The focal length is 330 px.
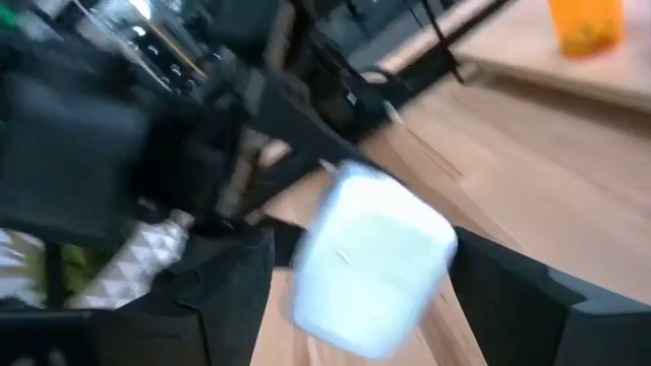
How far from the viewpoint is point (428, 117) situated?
38.0 centimetres

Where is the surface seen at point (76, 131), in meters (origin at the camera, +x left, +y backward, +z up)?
(0.073, -0.093, 0.014)

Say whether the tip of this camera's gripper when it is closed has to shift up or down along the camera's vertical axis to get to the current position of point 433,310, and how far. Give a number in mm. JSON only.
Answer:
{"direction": "down", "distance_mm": 68}

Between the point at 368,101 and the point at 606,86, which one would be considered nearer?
the point at 606,86

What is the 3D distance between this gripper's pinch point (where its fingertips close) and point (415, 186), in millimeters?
217

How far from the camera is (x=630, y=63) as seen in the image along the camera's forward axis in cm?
21.5

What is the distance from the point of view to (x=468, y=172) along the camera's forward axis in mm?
289

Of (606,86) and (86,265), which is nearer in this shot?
(606,86)

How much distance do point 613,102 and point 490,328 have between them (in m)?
0.27

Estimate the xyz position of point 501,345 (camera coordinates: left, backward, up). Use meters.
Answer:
(-0.039, -0.076, -0.038)

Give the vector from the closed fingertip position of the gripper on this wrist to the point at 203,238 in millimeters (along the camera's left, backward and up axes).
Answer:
(64, -27, -5)

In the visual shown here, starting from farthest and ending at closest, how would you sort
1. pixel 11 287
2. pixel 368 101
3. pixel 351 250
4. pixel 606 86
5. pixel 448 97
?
pixel 368 101 → pixel 448 97 → pixel 11 287 → pixel 606 86 → pixel 351 250

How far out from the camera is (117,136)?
95 millimetres

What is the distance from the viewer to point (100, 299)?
269 mm

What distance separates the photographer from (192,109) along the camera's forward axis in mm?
121

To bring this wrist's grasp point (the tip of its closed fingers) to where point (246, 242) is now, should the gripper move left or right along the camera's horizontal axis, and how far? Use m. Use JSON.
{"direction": "left", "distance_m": 0.034}

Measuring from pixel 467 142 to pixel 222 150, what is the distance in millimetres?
257

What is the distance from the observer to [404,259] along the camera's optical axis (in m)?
0.08

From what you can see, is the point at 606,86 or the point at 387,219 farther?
the point at 606,86

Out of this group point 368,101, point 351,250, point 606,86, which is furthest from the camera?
point 368,101

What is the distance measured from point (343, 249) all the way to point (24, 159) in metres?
0.09

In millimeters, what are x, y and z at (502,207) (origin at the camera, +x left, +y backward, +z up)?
(-127, -246, -19)

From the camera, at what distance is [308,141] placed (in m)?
0.14

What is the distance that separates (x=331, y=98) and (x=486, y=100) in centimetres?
18.1

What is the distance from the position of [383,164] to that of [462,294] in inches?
11.00

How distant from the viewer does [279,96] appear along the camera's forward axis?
0.445 feet

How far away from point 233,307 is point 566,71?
28.3 centimetres
